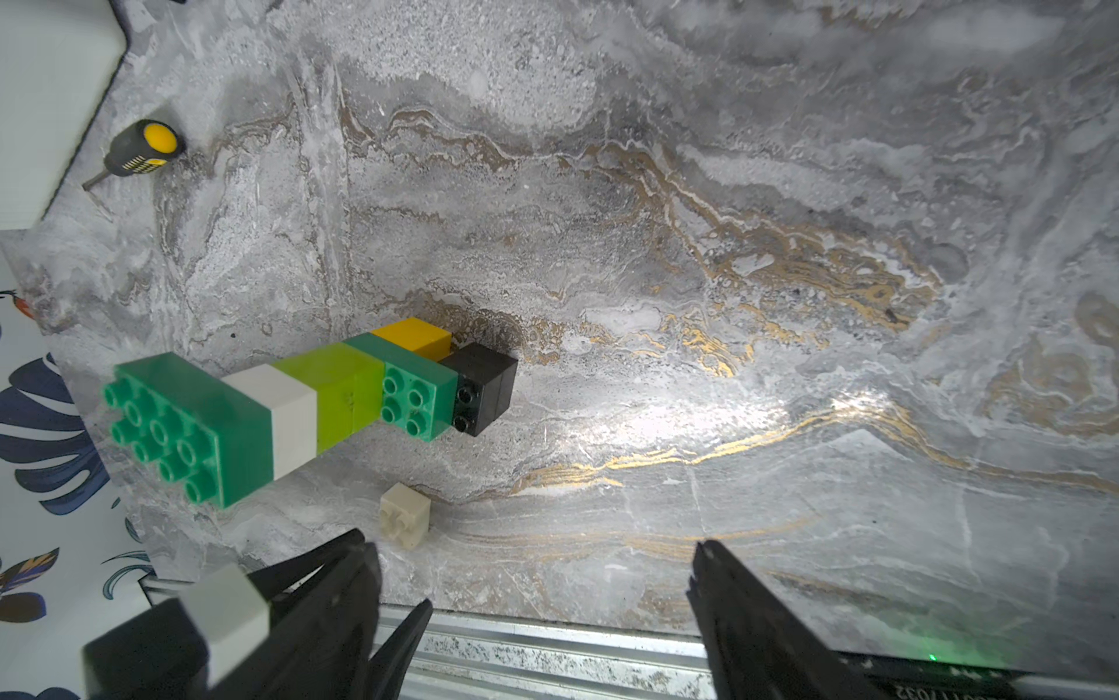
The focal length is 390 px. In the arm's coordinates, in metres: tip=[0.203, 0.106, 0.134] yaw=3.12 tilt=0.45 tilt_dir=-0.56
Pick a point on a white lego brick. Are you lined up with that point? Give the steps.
White lego brick: pixel (262, 382)
Going straight down, the gripper lands at: (635, 388)
Offset right in the picture: about -0.141 m
Offset up in the picture: about 0.016 m
Picture right, in the arm's axes = (cos(yaw), sin(yaw)) = (cos(3.12), sin(3.12)) = (-1.000, 0.022)
Picture up, in the arm's axes = (-sin(yaw), cos(yaw)) = (-0.022, -1.000)
Move = offset right * picture right + offset up * picture up = -0.141 * (-1.000, 0.022) + 0.016 * (-0.022, -1.000) = (0.141, -0.019) m
Goal = tip + move = (0.203, 0.106) + (0.141, -0.019) = (0.344, 0.087) m
Distance to move = sqrt(0.141^2 + (-0.019)^2) = 0.142 m
Lined up (within 0.02 m)? 0.142 >= 0.02, so no
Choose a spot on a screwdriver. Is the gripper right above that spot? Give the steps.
Screwdriver: pixel (141, 149)
Going straight down, the gripper lands at: (635, 388)
Offset right in the picture: about -0.364 m
Offset up in the picture: about 0.130 m
Picture right, in the arm's axes = (cos(yaw), sin(yaw)) = (cos(3.12), sin(3.12)) = (-1.000, 0.022)
Picture up, in the arm's axes = (-sin(yaw), cos(yaw)) = (-0.022, -1.000)
Move = offset right * picture right + offset up * picture up = -0.364 * (-1.000, 0.022) + 0.130 * (-0.022, -1.000) = (0.361, -0.138) m
Goal = tip + move = (0.203, 0.106) + (0.361, -0.138) = (0.564, -0.032) m
Distance to move = sqrt(0.361^2 + (-0.138)^2) = 0.386 m
Lined up (within 0.02 m)? 0.386 >= 0.02, so no
